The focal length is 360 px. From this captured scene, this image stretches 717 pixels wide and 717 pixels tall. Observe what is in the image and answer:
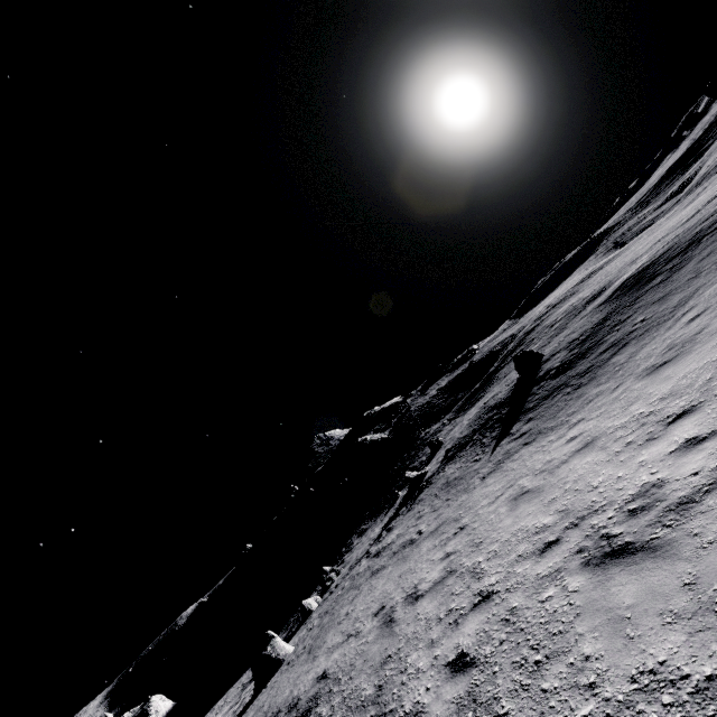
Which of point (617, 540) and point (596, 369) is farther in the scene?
point (596, 369)

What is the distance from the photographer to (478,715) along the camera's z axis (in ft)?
12.0

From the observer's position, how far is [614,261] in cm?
2734

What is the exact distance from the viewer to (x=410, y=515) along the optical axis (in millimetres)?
16984

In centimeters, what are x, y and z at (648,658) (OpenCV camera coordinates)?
(220, 228, 273)

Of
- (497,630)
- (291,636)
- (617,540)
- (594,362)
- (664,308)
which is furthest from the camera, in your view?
(291,636)

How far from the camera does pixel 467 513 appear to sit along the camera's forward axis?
10141 mm

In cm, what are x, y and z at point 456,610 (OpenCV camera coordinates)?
(159, 409, 583)

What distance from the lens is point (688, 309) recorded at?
9469 mm

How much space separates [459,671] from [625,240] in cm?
4431

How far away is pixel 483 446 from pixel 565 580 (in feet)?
39.6

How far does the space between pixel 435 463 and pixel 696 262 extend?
52.9 ft

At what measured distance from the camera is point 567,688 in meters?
3.08

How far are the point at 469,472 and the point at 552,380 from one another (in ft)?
17.4

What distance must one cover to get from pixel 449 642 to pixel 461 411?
29476 mm

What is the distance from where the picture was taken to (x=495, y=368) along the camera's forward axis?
3195 cm

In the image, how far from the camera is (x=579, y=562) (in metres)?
4.36

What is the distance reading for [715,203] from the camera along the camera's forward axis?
16.8 metres

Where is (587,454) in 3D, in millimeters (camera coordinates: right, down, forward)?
(4476, 1871, 7004)

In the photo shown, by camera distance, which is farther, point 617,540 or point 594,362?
point 594,362

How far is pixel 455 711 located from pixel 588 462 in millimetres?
4615

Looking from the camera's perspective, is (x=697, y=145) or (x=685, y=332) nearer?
(x=685, y=332)

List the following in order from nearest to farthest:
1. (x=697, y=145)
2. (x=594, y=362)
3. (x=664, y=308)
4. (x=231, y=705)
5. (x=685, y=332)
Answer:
(x=685, y=332), (x=664, y=308), (x=594, y=362), (x=231, y=705), (x=697, y=145)
